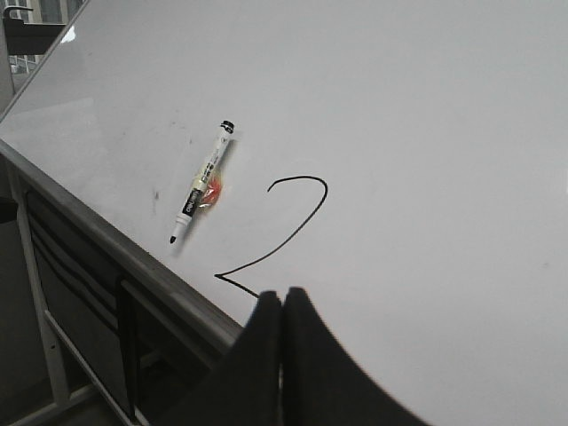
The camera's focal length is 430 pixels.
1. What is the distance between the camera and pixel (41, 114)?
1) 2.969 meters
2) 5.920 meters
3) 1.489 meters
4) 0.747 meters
4)
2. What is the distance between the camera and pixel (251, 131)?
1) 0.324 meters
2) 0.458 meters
2)
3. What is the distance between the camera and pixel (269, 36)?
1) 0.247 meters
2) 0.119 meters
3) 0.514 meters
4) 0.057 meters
3)
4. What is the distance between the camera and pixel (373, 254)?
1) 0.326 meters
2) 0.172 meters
1)
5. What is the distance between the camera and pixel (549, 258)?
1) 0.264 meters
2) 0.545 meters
1)
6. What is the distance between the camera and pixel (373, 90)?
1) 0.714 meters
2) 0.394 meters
2)
